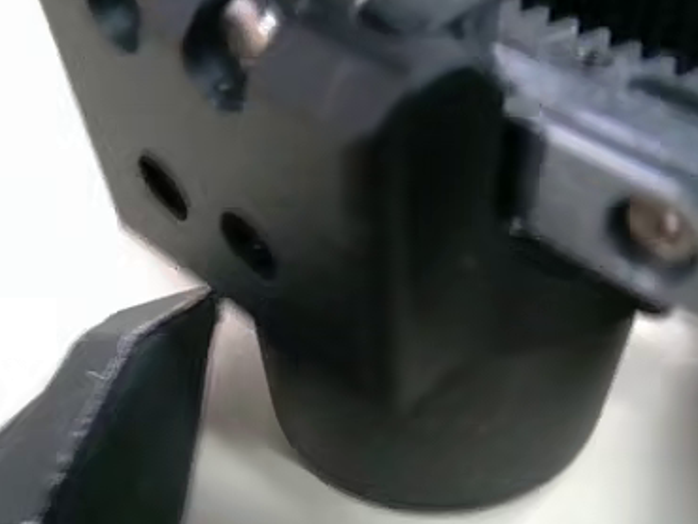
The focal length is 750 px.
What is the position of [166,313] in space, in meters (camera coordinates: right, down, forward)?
(-0.020, 0.006, 0.085)

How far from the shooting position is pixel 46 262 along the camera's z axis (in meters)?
0.125

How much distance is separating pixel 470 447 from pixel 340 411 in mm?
15

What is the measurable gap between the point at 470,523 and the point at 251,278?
0.045m

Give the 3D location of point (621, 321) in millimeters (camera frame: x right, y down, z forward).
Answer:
(28, 6, 76)

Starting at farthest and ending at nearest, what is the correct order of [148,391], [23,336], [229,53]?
[23,336] → [148,391] → [229,53]

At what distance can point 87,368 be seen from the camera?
7.3 cm

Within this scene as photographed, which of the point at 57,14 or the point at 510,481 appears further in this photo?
the point at 510,481

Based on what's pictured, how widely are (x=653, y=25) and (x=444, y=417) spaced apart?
1.67 inches

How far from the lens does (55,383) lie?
0.238 feet

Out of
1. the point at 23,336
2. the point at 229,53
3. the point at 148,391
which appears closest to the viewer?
the point at 229,53

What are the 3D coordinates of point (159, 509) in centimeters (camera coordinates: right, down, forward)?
(-2.0, 2.7, 8.2)

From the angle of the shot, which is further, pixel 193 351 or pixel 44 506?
pixel 193 351

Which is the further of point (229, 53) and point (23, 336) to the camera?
point (23, 336)

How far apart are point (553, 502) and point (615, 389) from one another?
0.065 feet

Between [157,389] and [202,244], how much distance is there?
0.020 meters

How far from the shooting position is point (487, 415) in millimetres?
76

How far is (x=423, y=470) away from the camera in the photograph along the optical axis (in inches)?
3.30

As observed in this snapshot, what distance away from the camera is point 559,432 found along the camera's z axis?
8.4 centimetres

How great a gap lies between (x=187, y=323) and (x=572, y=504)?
0.051m

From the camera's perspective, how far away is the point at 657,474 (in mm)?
92

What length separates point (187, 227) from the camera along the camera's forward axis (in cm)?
6.7

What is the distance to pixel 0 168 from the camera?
143mm
